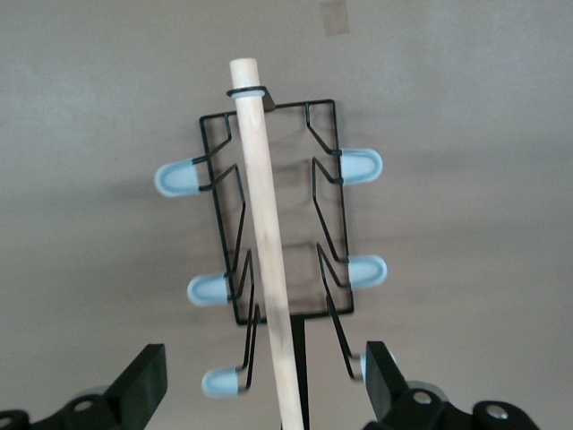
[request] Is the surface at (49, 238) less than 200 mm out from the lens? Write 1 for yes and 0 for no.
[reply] 0
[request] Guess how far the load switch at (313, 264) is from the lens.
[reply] Can't see any load switch.
